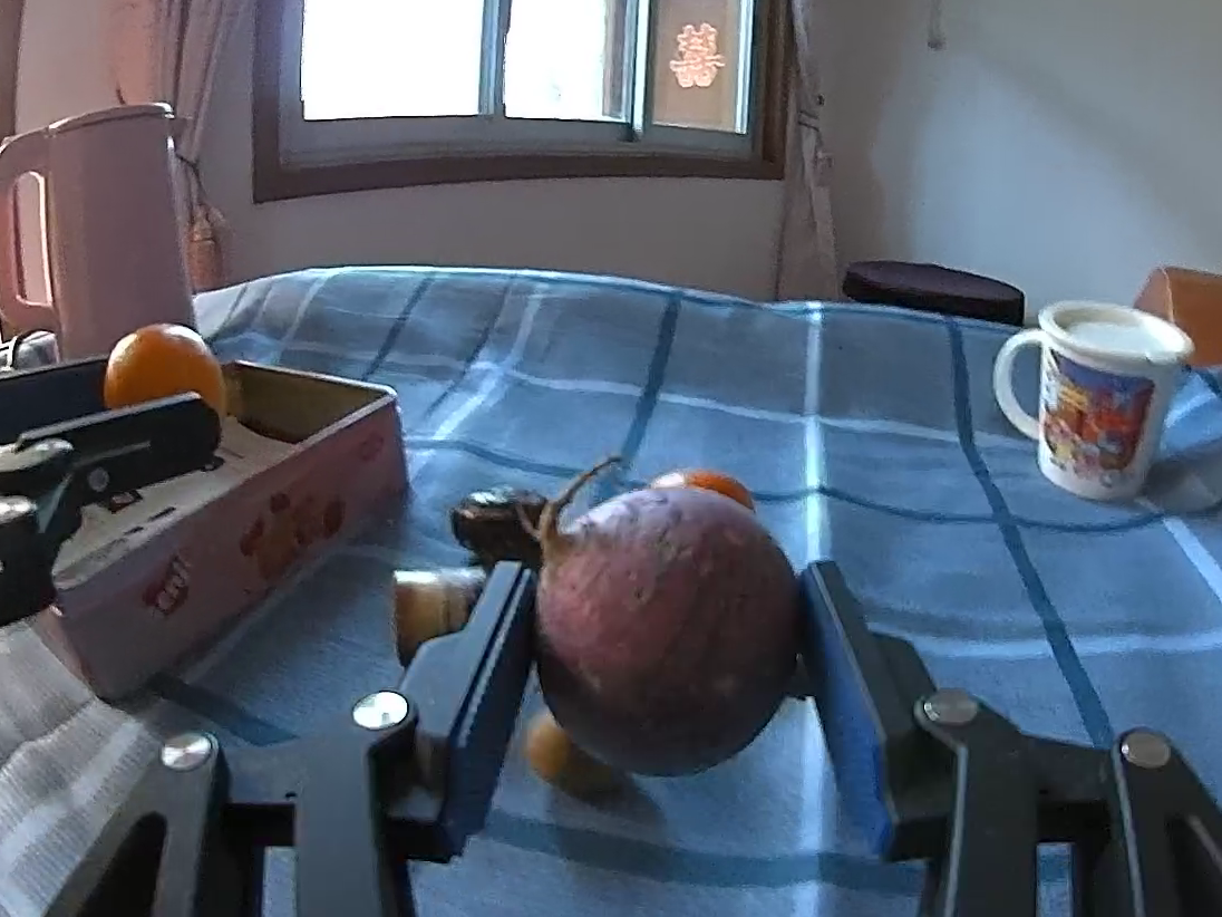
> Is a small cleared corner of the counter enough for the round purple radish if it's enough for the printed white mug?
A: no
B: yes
B
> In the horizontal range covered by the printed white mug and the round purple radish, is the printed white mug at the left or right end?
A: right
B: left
A
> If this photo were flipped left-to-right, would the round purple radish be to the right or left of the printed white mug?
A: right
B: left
A
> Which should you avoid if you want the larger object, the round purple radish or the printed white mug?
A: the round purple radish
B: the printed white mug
A
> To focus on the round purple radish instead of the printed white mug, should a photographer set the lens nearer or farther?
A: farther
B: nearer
B
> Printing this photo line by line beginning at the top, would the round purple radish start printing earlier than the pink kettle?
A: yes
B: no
B
